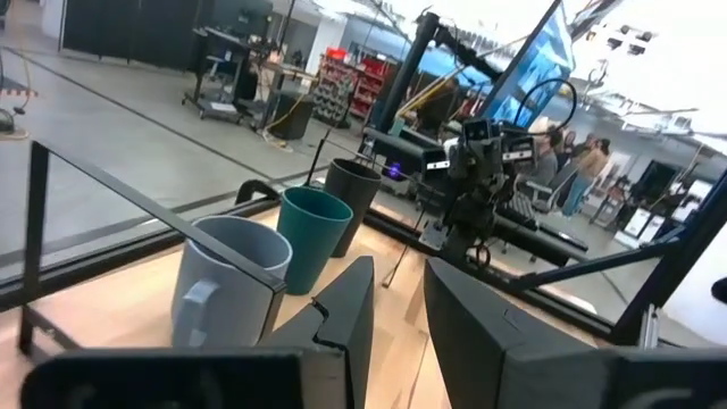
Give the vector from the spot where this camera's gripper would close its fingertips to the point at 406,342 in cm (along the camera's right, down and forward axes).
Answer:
(4.4, 16.7, 39.8)

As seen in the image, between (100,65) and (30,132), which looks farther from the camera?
(100,65)

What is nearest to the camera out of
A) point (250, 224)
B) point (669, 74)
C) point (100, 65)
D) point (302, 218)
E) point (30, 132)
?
point (250, 224)

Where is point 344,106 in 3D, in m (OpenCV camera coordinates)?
(-0.302, -1.401, 5.059)

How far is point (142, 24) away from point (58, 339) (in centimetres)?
571.9

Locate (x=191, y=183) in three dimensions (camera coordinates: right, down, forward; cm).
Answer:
(-133.1, -18.8, 278.2)

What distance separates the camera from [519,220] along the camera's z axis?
3.696 ft

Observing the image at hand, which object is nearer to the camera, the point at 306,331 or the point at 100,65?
the point at 306,331

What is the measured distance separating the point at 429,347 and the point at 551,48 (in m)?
0.938

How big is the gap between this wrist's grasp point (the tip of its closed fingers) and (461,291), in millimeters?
31

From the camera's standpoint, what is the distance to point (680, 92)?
4.193 metres

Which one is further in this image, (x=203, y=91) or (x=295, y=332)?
(x=203, y=91)

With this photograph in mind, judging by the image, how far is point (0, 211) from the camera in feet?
5.792

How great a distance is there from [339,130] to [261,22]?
5.546 feet

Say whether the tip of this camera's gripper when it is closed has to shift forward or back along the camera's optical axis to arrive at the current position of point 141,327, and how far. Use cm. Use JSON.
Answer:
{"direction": "forward", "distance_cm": 20.4}

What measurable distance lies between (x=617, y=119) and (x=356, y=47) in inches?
136.34

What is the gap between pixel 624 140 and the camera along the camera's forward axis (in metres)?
4.532

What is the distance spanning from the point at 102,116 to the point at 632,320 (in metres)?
3.998

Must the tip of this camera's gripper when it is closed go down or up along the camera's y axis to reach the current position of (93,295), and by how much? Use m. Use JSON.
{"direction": "down", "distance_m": 0.059}

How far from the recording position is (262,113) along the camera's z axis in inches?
194.26

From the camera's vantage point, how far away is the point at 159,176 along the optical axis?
270.4 cm

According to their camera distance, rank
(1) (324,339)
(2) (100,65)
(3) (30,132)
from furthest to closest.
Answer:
(2) (100,65)
(3) (30,132)
(1) (324,339)

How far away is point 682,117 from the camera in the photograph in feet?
13.862

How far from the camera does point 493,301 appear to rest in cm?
7.6

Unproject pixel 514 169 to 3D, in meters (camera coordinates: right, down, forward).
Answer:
(0.271, -0.071, 0.675)

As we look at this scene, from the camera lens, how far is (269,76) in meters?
4.974

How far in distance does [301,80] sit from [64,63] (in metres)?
2.738
